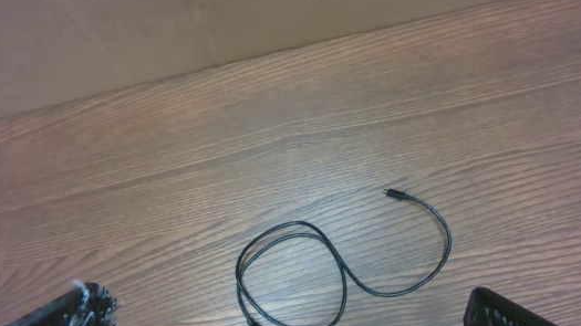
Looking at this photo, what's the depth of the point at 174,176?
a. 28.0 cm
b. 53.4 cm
b. 53.4 cm

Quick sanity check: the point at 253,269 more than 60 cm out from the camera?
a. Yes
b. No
b. No

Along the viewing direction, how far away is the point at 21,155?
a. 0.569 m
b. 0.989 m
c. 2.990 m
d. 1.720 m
a. 0.569 m

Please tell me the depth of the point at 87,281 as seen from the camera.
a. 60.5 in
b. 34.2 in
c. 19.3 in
c. 19.3 in

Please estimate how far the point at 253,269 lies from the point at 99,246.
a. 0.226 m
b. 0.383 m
a. 0.226 m

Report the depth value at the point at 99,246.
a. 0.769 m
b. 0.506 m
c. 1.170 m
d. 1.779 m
b. 0.506 m

